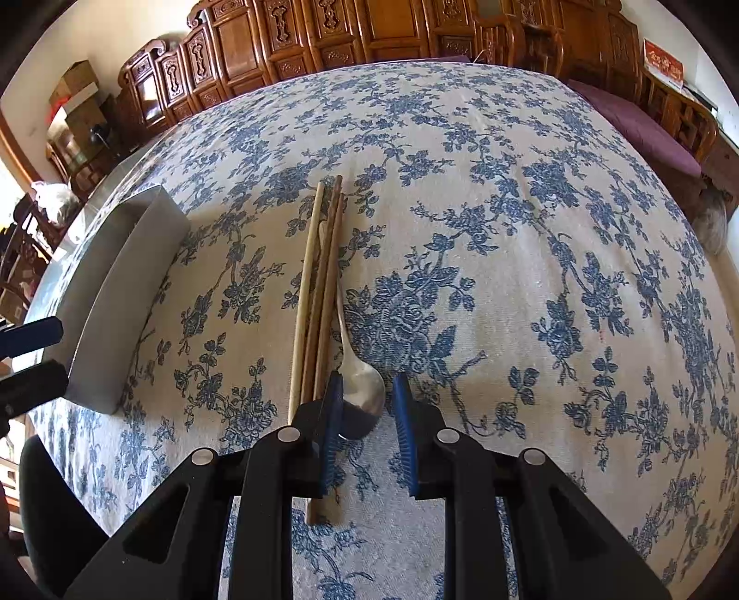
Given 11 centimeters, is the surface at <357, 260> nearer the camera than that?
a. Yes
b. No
b
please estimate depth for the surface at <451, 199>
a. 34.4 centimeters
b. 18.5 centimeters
b
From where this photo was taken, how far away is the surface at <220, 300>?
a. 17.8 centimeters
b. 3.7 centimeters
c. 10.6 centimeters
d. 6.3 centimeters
a
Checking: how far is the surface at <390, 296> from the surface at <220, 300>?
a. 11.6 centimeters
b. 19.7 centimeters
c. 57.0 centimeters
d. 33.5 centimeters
a
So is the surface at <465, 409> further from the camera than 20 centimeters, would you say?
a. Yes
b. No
b
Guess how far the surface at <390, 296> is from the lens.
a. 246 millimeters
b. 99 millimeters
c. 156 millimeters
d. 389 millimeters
c
